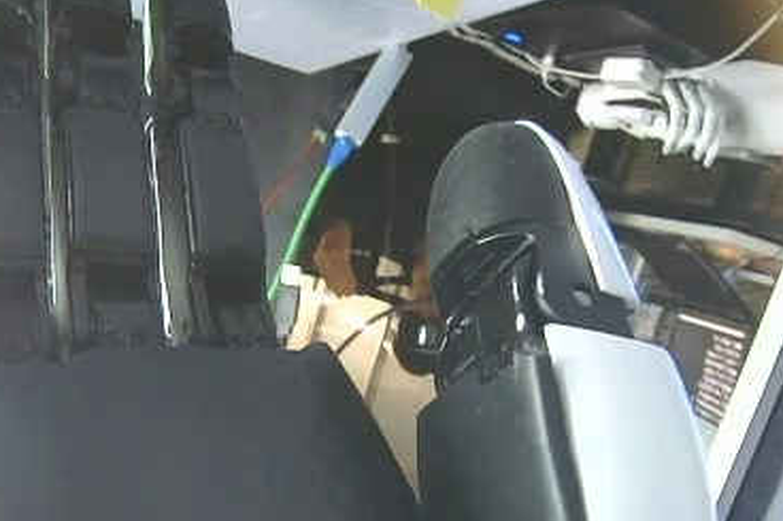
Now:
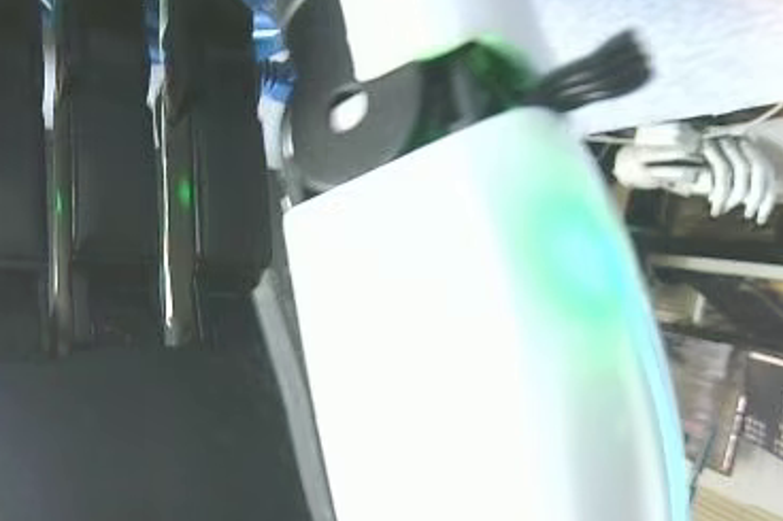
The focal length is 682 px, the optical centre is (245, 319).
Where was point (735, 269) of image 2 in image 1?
[676, 228]
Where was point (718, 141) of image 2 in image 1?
[677, 82]
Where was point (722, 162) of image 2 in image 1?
[678, 103]
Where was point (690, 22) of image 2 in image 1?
out of view
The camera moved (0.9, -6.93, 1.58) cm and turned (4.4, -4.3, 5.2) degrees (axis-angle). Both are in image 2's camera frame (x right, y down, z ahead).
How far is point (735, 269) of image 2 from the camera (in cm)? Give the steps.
Same point in image 1: (676, 228)
Lens distortion: too large to triangulate
Depth by eye ~ 131.2 cm
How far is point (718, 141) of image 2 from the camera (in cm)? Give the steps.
Same point in image 1: (677, 82)
Lens distortion: too large to triangulate
Depth by eye ~ 77.7 cm
